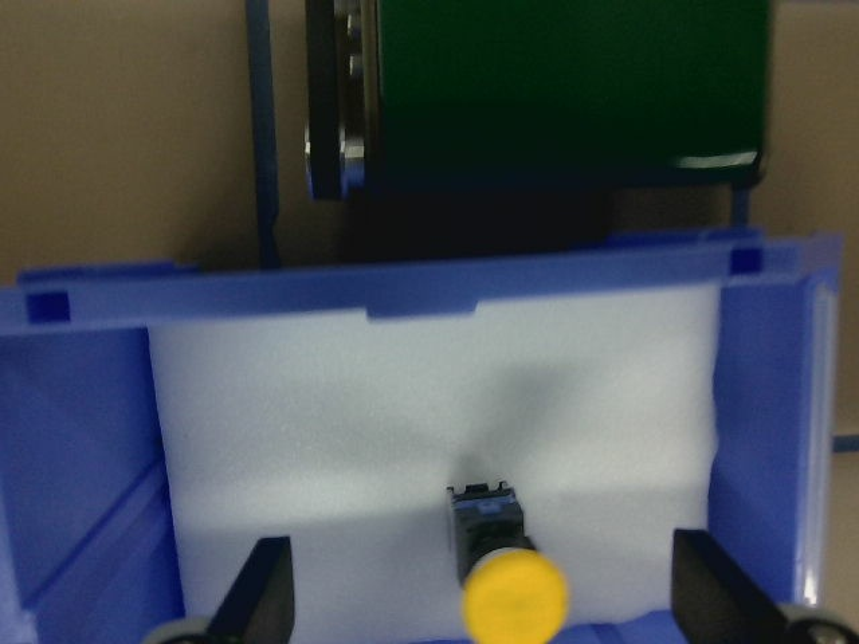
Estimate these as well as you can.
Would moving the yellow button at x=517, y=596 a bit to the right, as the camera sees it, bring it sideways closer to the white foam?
no
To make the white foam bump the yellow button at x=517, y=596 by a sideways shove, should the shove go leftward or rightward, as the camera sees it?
rightward
